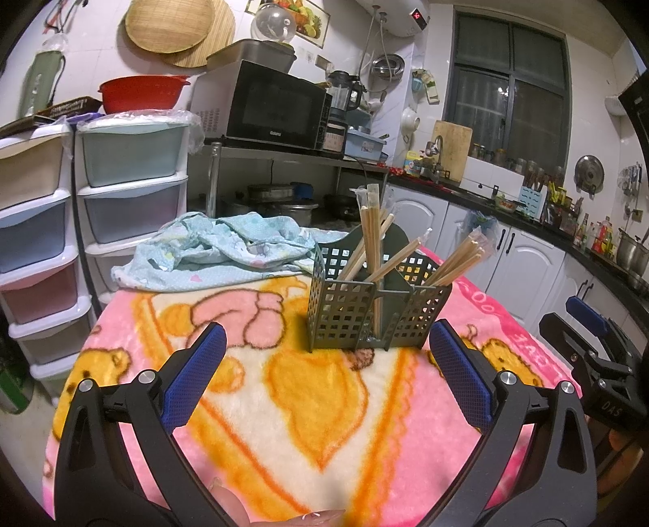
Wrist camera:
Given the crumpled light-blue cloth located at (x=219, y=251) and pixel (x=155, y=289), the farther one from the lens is the crumpled light-blue cloth located at (x=219, y=251).
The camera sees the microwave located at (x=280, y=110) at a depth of 71.5 centimeters.
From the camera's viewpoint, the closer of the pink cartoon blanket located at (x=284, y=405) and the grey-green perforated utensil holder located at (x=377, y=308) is the pink cartoon blanket.
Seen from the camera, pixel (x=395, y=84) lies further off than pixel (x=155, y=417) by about 146.4 centimeters.
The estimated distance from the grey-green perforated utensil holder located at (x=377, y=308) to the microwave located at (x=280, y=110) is 72.3 centimeters.
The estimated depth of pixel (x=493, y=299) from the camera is 50.1 centimeters.
